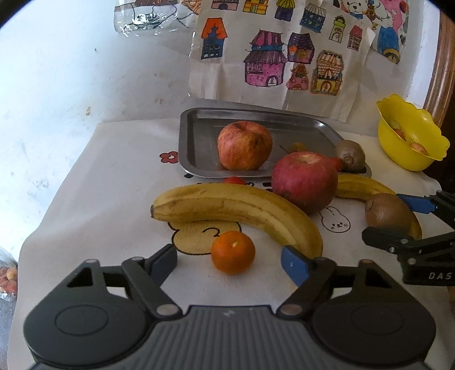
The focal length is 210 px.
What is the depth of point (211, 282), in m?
0.150
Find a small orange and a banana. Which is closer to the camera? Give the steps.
Small orange: at (233, 249), depth ≈ 14.7 cm
Banana: at (256, 207), depth ≈ 17.6 cm
Comparison: 14.7 < 17.6
Closer to the camera: small orange
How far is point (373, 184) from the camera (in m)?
0.233
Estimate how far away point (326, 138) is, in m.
0.387
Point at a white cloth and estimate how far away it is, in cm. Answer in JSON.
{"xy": [98, 213], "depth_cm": 18.3}
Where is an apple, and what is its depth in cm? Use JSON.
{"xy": [244, 143], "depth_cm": 22.4}
